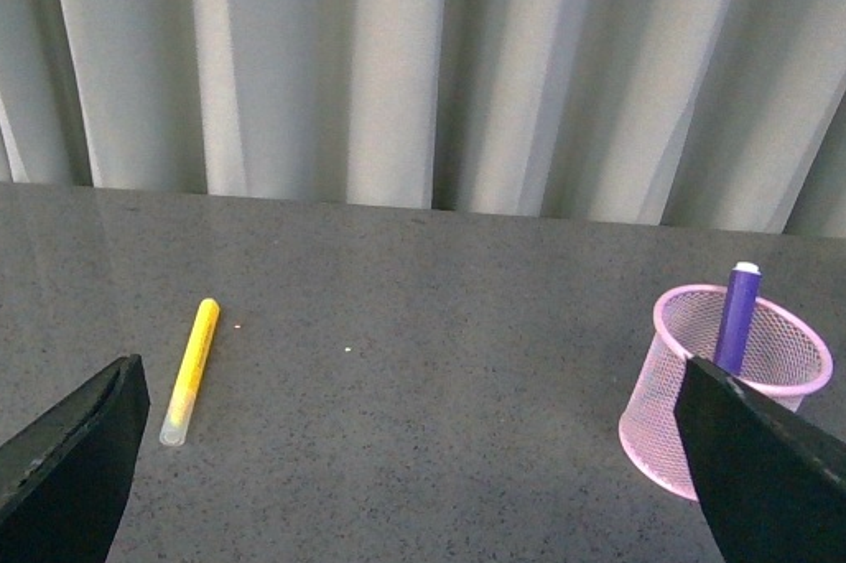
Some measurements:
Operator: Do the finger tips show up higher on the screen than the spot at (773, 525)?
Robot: yes
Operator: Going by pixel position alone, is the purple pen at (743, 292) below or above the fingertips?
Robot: above
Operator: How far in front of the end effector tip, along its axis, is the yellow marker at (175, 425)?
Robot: 221mm
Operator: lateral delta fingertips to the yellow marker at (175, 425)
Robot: 115mm to the left
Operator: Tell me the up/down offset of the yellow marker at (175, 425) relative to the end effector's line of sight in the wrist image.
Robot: 232mm down
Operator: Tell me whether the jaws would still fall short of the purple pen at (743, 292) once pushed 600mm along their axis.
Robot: no
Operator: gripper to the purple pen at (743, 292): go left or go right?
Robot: right
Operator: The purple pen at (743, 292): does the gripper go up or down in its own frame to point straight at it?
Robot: down
